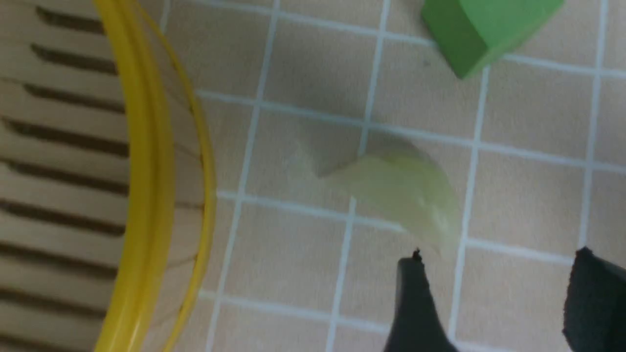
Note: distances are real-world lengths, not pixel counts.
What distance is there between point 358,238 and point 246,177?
5.5cm

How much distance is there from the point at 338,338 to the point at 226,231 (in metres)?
0.064

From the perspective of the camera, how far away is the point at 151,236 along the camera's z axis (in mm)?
125

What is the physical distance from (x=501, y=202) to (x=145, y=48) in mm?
149

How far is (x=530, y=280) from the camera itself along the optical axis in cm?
18.4

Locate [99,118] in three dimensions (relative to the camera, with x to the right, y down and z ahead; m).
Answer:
(-0.082, -0.024, 0.164)

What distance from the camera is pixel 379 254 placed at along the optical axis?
186 mm

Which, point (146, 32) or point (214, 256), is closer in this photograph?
point (146, 32)

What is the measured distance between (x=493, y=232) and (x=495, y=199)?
1.4cm

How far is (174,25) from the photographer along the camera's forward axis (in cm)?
19.9

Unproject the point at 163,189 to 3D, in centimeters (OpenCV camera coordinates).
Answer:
(-4.7, 0.2, 13.0)

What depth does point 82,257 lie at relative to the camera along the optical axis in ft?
0.521

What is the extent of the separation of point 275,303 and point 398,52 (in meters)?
0.121

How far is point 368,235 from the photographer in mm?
187

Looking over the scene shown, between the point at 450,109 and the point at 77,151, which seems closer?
the point at 77,151

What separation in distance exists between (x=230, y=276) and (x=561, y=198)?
0.143 meters

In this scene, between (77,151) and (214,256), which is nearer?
(77,151)

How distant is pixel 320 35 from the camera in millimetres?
199

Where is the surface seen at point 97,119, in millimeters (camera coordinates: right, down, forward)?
(-83, -24, 164)

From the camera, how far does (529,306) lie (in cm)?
18.3

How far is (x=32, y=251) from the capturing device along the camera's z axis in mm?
162
